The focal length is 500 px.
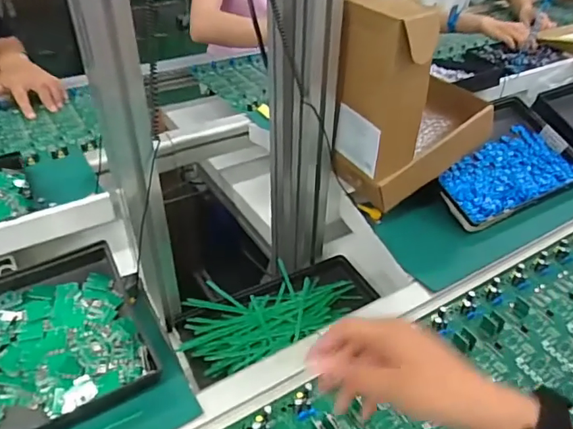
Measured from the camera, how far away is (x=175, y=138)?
36.47 inches

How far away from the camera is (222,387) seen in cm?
52.8

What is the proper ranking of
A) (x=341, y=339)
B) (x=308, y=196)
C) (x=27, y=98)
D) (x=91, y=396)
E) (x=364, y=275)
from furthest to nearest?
(x=27, y=98) > (x=364, y=275) > (x=308, y=196) > (x=91, y=396) > (x=341, y=339)

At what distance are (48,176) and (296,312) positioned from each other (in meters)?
0.45

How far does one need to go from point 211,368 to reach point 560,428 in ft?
1.47

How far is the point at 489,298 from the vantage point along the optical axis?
625mm

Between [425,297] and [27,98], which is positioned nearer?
[425,297]

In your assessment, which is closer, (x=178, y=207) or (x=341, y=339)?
(x=341, y=339)

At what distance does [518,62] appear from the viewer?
1.19 m

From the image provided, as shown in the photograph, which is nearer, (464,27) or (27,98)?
(27,98)

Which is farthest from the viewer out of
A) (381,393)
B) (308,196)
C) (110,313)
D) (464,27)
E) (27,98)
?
(464,27)

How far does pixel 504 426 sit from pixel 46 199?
69.7 cm

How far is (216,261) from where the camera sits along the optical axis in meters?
1.54

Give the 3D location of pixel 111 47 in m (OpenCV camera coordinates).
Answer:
(-0.162, -0.155, 0.469)

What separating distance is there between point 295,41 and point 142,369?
0.41 m

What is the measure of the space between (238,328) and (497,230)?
40.3cm

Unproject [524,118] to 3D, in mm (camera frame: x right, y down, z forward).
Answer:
(441, -178, 902)

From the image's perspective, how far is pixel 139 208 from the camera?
576 mm

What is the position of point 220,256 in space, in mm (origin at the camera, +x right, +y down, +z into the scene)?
(-200, 127, 1530)

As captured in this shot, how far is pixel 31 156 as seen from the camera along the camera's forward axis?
887 mm

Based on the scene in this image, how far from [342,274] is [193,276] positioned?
0.89m

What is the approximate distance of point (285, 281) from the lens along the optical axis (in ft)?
2.53

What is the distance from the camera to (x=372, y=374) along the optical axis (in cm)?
34.2
